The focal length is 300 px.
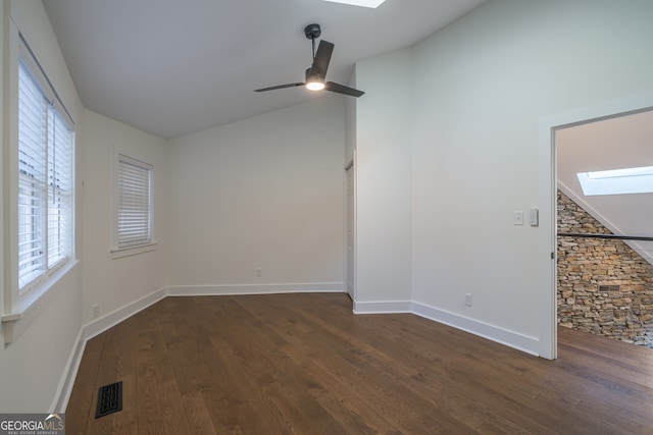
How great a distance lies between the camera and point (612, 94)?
219 cm

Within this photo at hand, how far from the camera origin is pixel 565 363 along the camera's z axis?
246 cm

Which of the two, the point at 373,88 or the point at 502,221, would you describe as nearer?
the point at 502,221

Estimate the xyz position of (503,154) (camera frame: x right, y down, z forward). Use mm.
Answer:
(1689, -604, 2863)

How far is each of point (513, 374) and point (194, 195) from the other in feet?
15.0

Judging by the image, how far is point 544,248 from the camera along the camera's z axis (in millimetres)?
2564

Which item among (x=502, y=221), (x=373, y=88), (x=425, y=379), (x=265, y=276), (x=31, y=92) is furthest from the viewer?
(x=265, y=276)

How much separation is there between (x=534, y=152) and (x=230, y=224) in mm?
4089

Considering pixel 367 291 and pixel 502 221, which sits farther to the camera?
pixel 367 291

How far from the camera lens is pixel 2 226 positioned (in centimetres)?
117

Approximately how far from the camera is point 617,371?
7.61 feet

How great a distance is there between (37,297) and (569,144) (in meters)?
5.61

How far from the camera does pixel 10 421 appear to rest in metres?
1.25

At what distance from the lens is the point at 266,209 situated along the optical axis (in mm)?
4891

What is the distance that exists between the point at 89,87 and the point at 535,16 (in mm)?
4030

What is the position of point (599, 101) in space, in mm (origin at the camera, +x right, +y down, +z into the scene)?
(2044, -871, 2248)

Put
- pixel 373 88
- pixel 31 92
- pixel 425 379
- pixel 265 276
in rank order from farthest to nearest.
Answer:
pixel 265 276
pixel 373 88
pixel 425 379
pixel 31 92

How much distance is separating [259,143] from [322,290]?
8.62ft

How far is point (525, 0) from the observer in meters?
2.67

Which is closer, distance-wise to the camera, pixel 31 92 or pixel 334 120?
pixel 31 92

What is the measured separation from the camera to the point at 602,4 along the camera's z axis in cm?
222

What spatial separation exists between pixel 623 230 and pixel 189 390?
241 inches

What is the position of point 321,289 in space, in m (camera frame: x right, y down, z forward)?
(-0.08, 1.19, 4.93)
